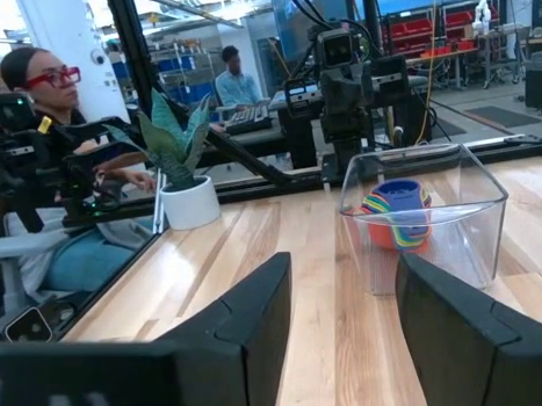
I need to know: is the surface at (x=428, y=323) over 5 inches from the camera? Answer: nope
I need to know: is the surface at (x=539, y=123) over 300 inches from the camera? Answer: nope
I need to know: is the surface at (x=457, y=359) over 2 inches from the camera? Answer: yep
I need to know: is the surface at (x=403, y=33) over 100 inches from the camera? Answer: yep
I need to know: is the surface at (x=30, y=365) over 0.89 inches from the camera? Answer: yep
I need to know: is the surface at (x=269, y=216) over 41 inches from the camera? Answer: nope
